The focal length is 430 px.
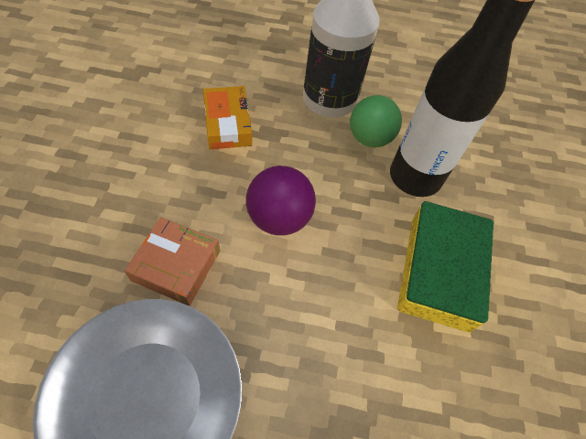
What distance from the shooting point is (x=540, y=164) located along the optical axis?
0.51m

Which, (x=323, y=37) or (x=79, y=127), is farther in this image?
(x=79, y=127)

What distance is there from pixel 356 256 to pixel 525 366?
174mm

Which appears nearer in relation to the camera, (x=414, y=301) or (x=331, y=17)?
(x=414, y=301)

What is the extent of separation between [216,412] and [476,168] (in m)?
0.38

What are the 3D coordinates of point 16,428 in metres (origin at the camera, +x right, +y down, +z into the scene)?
(-0.212, 0.160, 0.327)

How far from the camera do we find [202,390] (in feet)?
1.14

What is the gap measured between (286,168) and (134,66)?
28.1 cm

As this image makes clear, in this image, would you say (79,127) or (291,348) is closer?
(291,348)

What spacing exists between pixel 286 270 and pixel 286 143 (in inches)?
6.22

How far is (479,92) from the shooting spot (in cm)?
34.5

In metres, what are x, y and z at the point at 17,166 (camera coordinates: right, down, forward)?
(-0.289, -0.055, 0.448)

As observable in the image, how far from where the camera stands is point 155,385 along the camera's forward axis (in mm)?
347

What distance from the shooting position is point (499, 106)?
55.0cm

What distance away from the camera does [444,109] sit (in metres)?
0.37

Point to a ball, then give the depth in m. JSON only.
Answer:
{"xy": [280, 200], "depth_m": 0.379}

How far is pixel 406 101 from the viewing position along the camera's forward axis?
0.54m

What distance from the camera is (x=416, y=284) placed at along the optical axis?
0.38 meters

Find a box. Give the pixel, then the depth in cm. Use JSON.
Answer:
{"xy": [173, 261], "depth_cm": 38.1}

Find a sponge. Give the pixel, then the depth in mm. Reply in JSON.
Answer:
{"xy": [448, 267], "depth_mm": 388}
